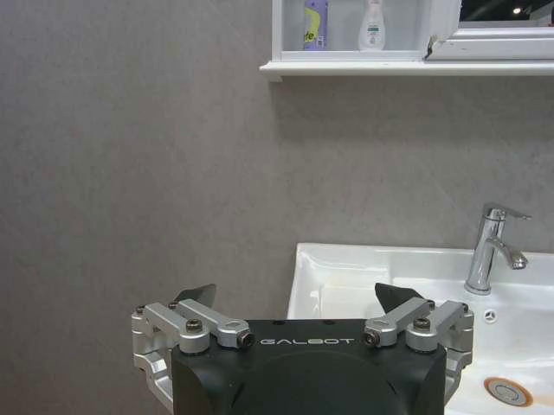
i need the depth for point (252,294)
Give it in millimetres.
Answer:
872
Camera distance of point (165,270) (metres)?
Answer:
0.881
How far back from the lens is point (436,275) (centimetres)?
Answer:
77.0
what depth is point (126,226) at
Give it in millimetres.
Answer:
861
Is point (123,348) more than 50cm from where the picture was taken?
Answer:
yes
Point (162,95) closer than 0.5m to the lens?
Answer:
no
